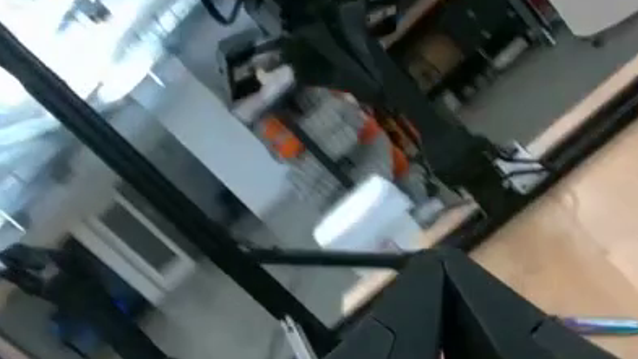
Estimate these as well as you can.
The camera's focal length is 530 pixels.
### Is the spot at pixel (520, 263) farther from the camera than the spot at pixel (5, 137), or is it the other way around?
the spot at pixel (5, 137)

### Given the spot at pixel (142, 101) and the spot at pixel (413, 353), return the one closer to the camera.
the spot at pixel (413, 353)

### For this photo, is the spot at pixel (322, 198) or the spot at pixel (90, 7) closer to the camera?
the spot at pixel (322, 198)

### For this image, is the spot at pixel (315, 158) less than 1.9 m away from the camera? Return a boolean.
false

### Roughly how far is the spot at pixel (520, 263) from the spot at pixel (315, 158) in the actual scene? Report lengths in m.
around 2.19 m

